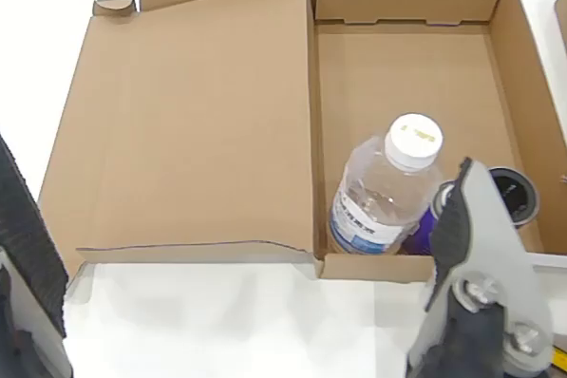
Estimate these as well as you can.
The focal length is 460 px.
Set down on a tray, which would leave more free space on it, the white cap seen at (415, 140) or the bottle seen at (389, 181)?

The white cap.

Panning which way, right or left, would be sensible if you want the bottle seen at (389, 181) centred in the shot?

Right.

Is the arm less likely to bump nearby things while moving the white cap seen at (415, 140) than while moving the bottle seen at (389, 181)?

Yes.

